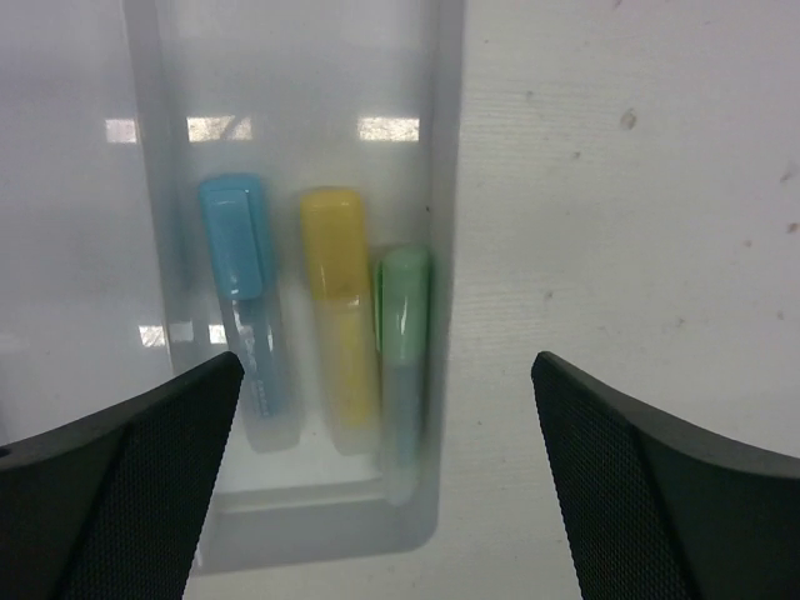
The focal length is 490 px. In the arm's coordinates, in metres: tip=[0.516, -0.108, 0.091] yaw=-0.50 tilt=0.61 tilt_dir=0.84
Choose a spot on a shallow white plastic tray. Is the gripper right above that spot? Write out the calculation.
Shallow white plastic tray: at (444, 151)
Where the gripper would land: (364, 330)
Error right in the picture ≈ 0.034 m
Error up in the picture ≈ 0.072 m
Picture right, in the arm's axes = (cos(yaw), sin(yaw)) = (cos(-0.50), sin(-0.50)) = (0.878, -0.479)
Picture up, in the arm's axes = (-sin(yaw), cos(yaw)) = (0.479, 0.878)
Move = error right × picture right + error up × picture up = 0.034 × (0.878, -0.479) + 0.072 × (0.479, 0.878) = (0.064, 0.047) m
New position = tip + move = (0.516, -0.108) + (0.064, 0.047) = (0.580, -0.061) m
Distance to move = √(0.064² + 0.047²) = 0.079 m
Lined up (within 0.02 m)? 0.079 ≥ 0.02, so no
